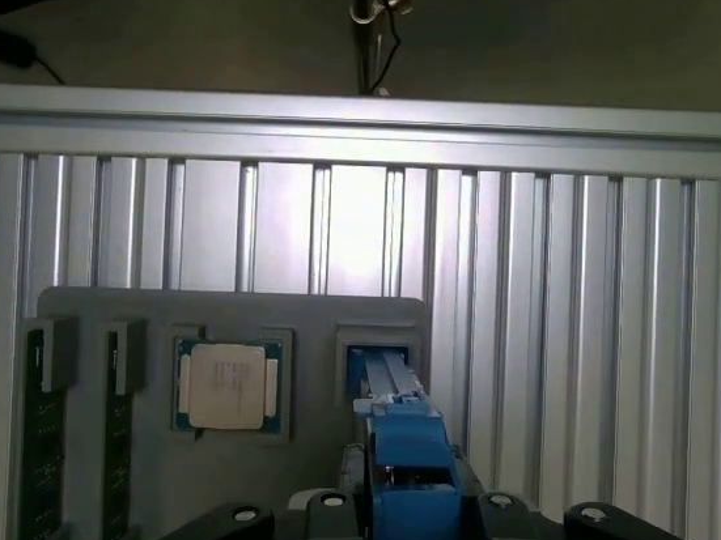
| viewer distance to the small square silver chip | 25.5 cm |
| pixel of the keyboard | Not in the image |
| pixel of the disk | No disk in this image |
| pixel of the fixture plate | [325, 314] |
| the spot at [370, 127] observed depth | 28.0 cm |
